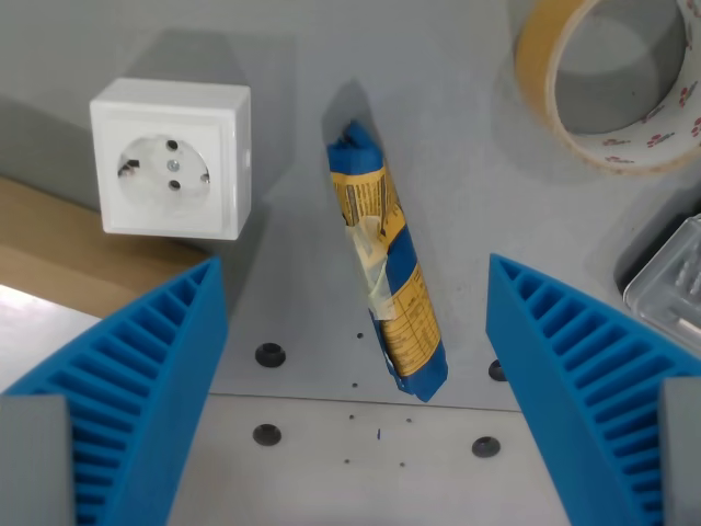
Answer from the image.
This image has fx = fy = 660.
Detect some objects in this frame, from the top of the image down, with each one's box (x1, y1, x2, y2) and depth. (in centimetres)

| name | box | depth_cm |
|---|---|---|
| tape roll | [516, 0, 701, 174] | 30.3 |
| white power socket | [90, 78, 251, 240] | 30.2 |
| blue and yellow wrapper | [327, 123, 448, 402] | 34.3 |
| brown cardboard box | [0, 178, 207, 318] | 30.2 |
| clear plastic box | [623, 215, 701, 356] | 35.0 |

